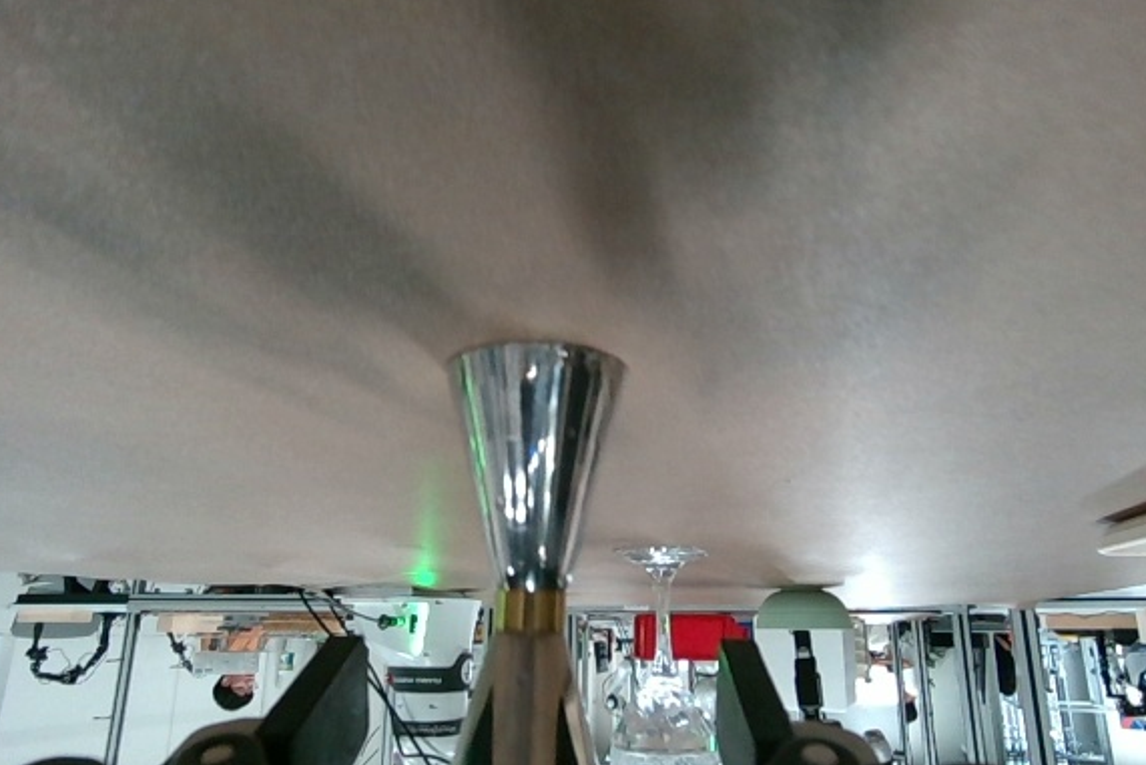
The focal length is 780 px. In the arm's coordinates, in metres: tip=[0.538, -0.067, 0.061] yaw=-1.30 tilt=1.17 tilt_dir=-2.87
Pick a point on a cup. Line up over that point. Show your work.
Cup: pixel (532, 464)
Where the gripper would land: (540, 385)
Gap right in the picture ≈ -0.001 m
Gap up in the picture ≈ 0.015 m, after correcting for the viewing angle (in raw pixels, the point is below the landing spot)
Picture right, in the arm's axes = (cos(yaw), sin(yaw)) = (cos(-1.30), sin(-1.30)) = (0.267, -0.964)
Picture up, in the arm's axes = (-sin(yaw), cos(yaw)) = (0.964, 0.267)
Move = gap right * picture right + gap up * picture up = -0.001 * (0.267, -0.964) + 0.015 * (0.964, 0.267) = (0.014, 0.005) m
Goal = tip + move = (0.538, -0.067) + (0.014, 0.005) = (0.552, -0.062) m
Distance to move = sqrt(0.014^2 + 0.005^2) = 0.015 m
Lined up before moving (within 0.02 m)? 0.015 < 0.02, so yes
